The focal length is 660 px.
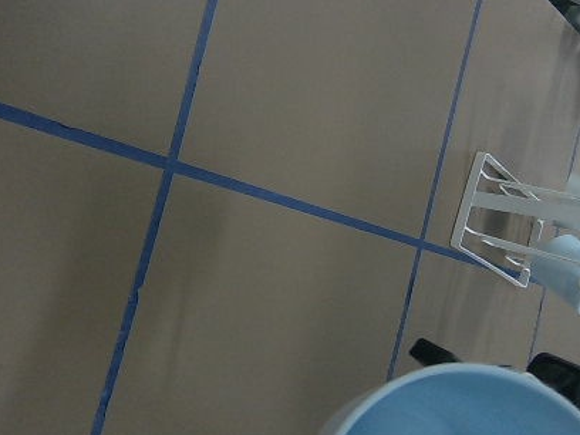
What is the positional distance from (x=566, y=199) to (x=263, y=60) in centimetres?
47.7

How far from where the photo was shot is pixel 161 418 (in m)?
0.564

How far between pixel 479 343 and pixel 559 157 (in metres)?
0.339

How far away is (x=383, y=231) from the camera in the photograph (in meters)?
0.756

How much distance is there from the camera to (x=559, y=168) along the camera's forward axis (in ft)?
3.556

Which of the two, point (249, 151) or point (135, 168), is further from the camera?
point (249, 151)

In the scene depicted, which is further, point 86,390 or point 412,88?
point 412,88

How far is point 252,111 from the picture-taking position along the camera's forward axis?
582mm

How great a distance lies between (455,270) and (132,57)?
0.556 metres

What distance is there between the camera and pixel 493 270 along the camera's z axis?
3.173ft

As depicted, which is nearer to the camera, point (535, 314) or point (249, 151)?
point (249, 151)

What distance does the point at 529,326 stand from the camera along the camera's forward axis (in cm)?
108.9

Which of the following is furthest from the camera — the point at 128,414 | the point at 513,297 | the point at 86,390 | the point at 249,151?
the point at 513,297

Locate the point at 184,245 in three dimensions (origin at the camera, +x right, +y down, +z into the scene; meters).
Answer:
(-0.088, 0.023, 0.551)

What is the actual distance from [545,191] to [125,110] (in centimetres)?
60.1

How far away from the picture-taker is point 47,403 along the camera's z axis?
48.4 cm

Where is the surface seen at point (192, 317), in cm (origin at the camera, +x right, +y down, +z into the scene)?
(-8.4, 8.6, 57.1)

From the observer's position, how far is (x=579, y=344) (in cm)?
126.2

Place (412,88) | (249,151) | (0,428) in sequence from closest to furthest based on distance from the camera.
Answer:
(0,428), (249,151), (412,88)

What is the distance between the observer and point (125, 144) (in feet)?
1.622

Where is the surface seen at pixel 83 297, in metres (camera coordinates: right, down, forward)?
(-0.154, 0.060, 0.490)

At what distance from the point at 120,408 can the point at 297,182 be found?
0.258 metres

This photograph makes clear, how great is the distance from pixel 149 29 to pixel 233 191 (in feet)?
0.524
